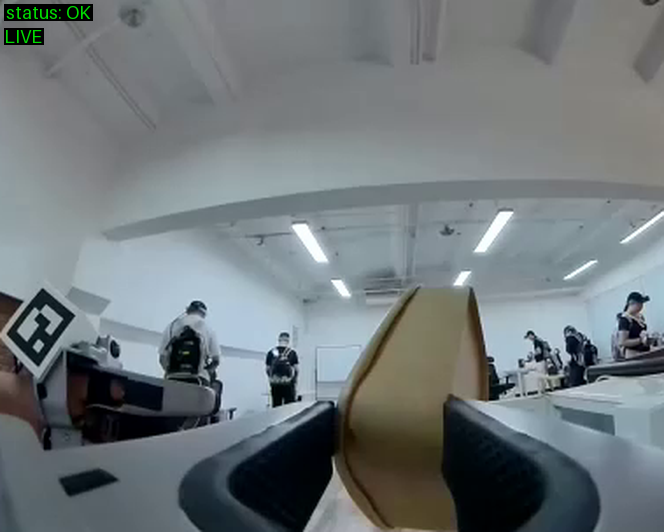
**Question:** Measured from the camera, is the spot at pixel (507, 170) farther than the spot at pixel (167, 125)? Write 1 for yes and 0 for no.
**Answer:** 0

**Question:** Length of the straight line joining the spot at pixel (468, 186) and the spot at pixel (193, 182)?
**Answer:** about 180 cm

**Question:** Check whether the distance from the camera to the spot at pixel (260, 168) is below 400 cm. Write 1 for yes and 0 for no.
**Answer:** 1

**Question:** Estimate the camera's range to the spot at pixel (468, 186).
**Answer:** about 136 cm

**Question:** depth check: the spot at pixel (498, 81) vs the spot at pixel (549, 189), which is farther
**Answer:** the spot at pixel (498, 81)

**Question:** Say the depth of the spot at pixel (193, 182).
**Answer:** about 178 cm

